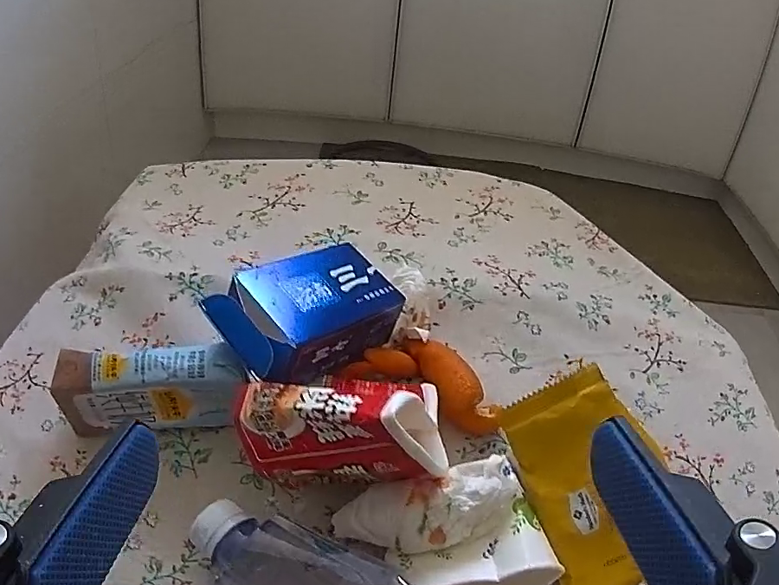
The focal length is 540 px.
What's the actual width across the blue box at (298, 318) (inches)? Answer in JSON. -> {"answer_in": 2.8}
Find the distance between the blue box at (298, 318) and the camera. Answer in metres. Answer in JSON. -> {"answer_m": 0.282}
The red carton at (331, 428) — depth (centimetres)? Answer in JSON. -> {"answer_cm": 22.3}
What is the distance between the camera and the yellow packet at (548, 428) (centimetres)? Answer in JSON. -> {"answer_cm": 25.0}
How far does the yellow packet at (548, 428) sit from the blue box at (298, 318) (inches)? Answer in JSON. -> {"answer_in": 5.6}
